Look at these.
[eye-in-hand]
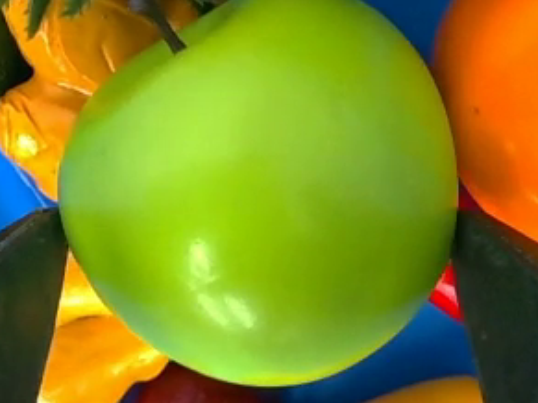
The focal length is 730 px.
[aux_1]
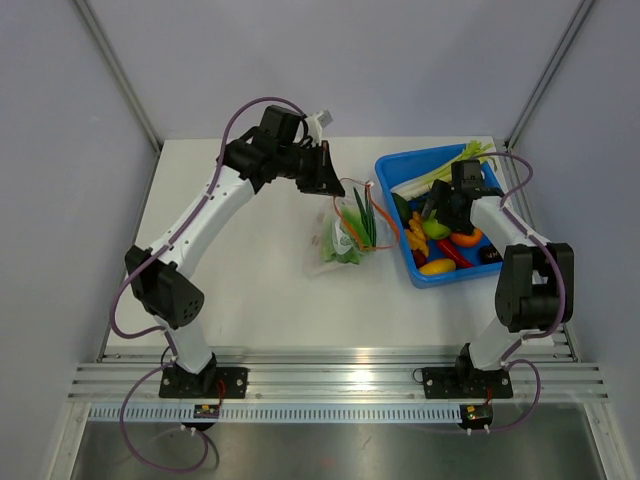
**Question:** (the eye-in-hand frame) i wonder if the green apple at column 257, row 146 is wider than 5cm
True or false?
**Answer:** true

